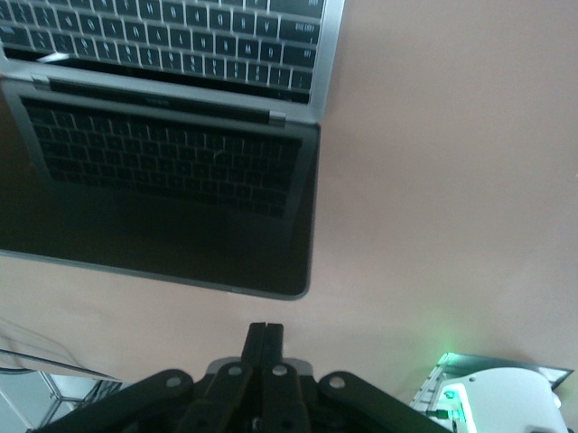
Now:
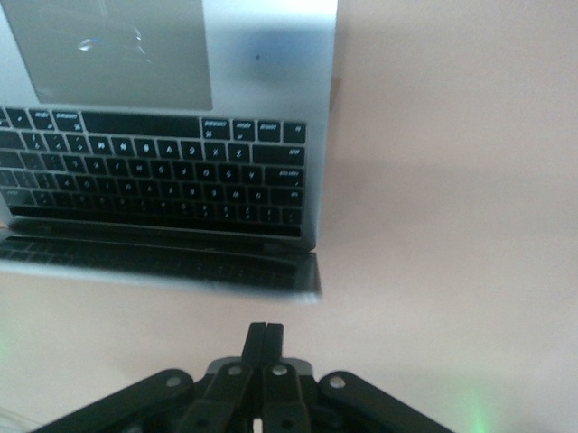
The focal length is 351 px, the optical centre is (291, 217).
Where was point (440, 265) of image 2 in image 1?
[438, 153]
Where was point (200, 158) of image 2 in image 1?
[215, 1]
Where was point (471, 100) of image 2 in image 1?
out of view
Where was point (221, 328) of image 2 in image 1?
hidden
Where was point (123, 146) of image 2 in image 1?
out of view
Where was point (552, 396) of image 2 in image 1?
[520, 307]
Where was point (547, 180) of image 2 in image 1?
[554, 60]
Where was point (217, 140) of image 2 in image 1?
out of view
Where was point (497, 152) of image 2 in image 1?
[511, 22]
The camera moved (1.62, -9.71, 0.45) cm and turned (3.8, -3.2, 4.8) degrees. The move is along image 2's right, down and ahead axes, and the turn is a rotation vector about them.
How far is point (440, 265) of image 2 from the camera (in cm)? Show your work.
In image 1: (438, 153)
Lens distortion: small
With the camera's turn undone = (438, 153) rotated by (-3.8, 3.2, -4.8) degrees = (455, 162)
Shift in y = 162 − 265 = -103 px
Pixels from centre = 162 − 217 = -55 px
Depth = (focal length × move down − pixels from centre × move ahead) ÷ shift = (351 × (-9.71) − (-55) × 0.45) ÷ (-103) = (-3408.21 − (-24.75)) ÷ (-103) = -3383.46 ÷ (-103) = 32.8 cm
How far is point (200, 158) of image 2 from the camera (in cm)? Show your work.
In image 1: (215, 1)
Lens distortion: small
With the camera's turn undone = (215, 1) rotated by (-3.8, 3.2, -4.8) degrees = (222, 40)
Shift in y = 40 − 158 = -118 px
Pixels from centre = 40 − 217 = -177 px
Depth = (focal length × move down − pixels from centre × move ahead) ÷ shift = (351 × (-9.71) − (-177) × 0.45) ÷ (-118) = (-3408.21 − (-79.65)) ÷ (-118) = -3328.56 ÷ (-118) = 28.2 cm
